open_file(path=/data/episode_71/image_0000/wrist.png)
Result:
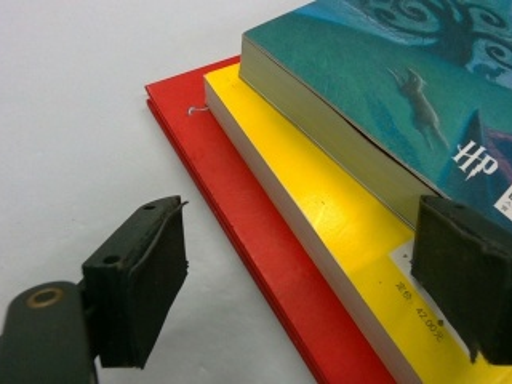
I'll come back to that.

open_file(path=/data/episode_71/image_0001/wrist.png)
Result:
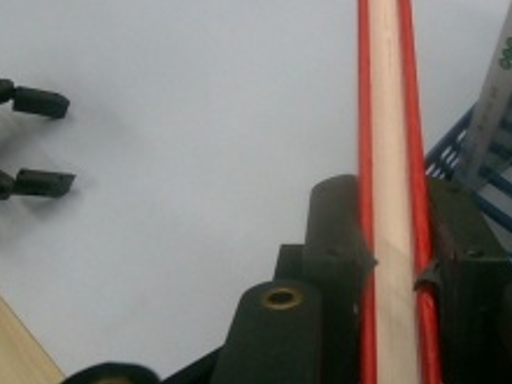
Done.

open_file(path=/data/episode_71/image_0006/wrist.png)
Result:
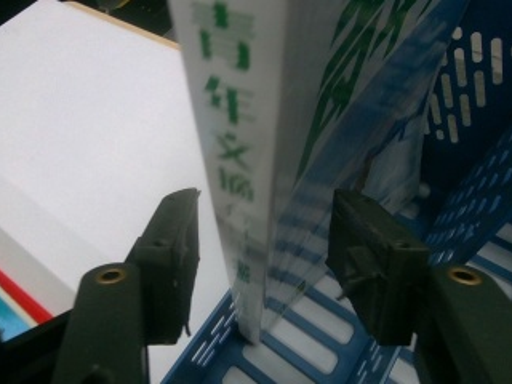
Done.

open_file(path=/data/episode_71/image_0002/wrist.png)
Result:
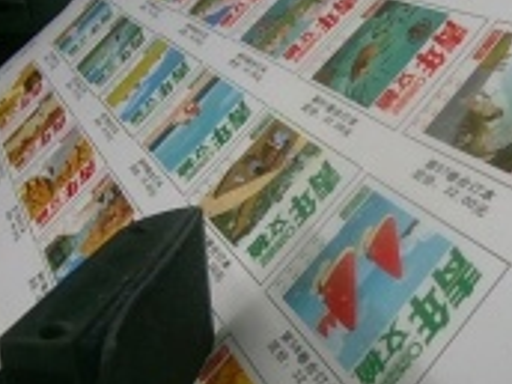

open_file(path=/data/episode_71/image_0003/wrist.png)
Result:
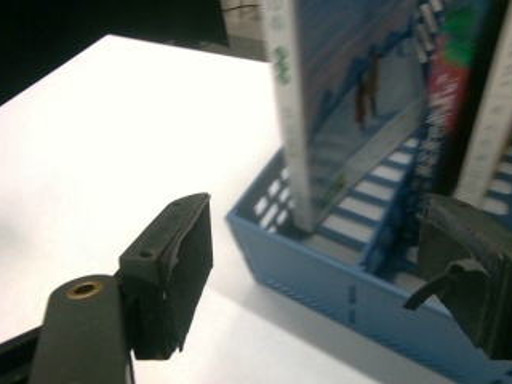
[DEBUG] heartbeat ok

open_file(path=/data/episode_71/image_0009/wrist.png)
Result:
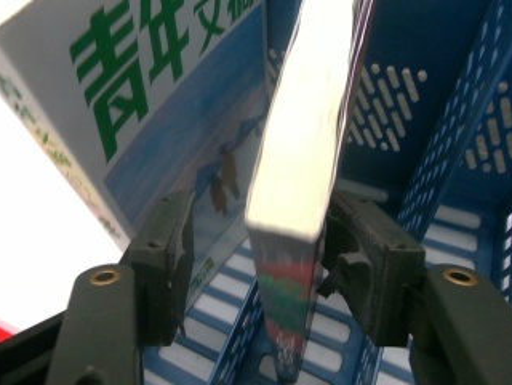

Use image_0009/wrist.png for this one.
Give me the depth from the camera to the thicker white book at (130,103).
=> Approximately 15.6 cm.
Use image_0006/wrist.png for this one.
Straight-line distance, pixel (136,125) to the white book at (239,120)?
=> roughly 33.3 cm
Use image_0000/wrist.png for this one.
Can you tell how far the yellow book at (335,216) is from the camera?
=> 11.0 cm, roughly.
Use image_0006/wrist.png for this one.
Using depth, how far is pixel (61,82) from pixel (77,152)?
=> ~11.5 cm
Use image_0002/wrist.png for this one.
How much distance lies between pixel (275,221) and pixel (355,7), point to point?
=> Roughly 5.0 cm in a straight line.
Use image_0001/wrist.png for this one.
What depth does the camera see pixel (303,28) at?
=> The depth is 47.0 cm.
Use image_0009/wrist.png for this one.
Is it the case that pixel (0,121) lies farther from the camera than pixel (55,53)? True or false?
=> true
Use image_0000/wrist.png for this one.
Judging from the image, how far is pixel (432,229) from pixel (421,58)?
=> Around 7.7 cm.
